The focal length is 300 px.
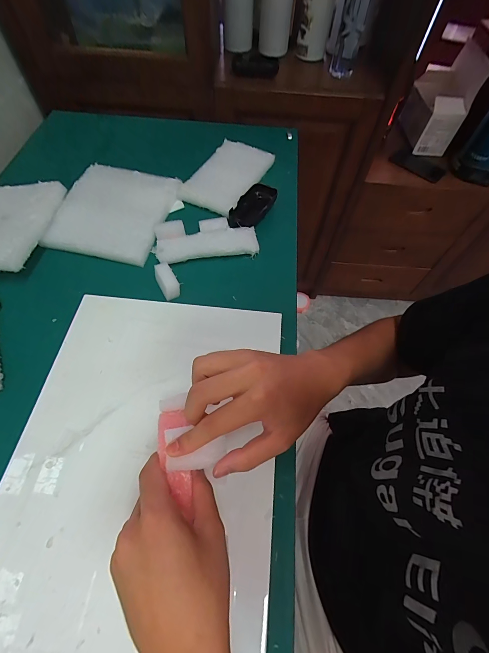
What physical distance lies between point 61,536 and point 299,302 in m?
1.250

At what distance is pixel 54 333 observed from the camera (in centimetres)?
43.7

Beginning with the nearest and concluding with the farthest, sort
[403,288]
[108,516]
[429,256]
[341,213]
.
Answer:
[108,516] < [341,213] < [429,256] < [403,288]

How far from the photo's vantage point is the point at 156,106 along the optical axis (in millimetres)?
810

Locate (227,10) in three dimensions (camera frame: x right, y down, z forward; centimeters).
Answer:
(-4.5, -83.6, 79.3)

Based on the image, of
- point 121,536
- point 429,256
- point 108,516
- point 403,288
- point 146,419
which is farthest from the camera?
point 403,288

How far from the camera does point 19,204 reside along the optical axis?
1.673ft

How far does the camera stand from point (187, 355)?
0.406 meters

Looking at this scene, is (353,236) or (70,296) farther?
(353,236)

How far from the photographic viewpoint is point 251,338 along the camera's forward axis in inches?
17.02

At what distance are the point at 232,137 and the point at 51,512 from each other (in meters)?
0.807

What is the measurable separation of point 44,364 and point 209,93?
774 millimetres

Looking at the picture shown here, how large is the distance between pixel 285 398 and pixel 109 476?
0.778 feet

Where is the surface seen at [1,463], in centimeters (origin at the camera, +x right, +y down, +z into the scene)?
(-28.6, 16.1, 35.2)

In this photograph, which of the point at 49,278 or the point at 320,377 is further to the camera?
the point at 49,278

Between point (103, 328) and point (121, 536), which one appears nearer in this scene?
point (121, 536)

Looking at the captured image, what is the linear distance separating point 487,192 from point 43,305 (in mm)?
1183

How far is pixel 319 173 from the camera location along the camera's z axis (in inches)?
36.50

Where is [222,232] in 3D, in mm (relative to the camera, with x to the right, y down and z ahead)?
(-38, -159, 510)

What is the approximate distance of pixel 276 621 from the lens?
28.5 centimetres

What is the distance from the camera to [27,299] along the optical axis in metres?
0.450

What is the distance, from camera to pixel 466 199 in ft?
3.036

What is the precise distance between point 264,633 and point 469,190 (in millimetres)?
1149
